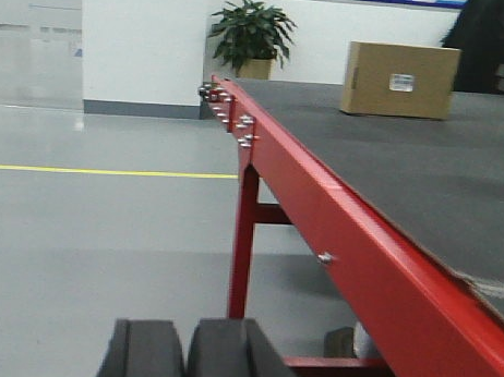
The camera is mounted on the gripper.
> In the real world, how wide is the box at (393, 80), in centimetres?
14.8 cm wide.
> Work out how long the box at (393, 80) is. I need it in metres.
0.233 m, roughly.
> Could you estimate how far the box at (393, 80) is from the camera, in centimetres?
I'd say 120.2 cm.
